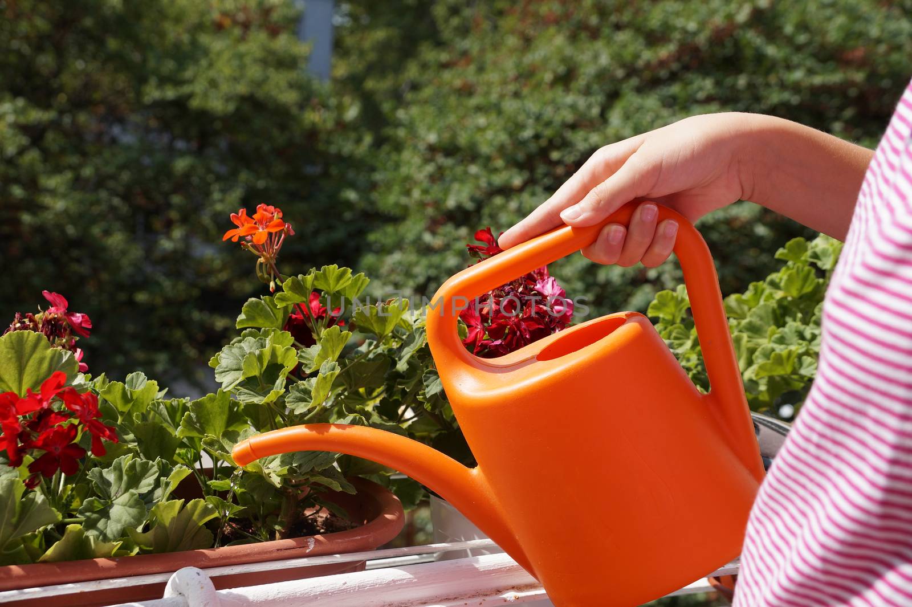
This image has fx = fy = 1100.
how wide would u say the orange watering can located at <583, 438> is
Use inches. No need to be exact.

approx. 13in

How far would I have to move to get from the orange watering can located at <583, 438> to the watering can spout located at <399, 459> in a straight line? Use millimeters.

approx. 135mm

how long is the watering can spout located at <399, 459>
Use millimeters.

approx. 200mm

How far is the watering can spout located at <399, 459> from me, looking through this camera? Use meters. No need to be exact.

approx. 0.73m

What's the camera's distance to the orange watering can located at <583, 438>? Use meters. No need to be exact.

approx. 0.66m

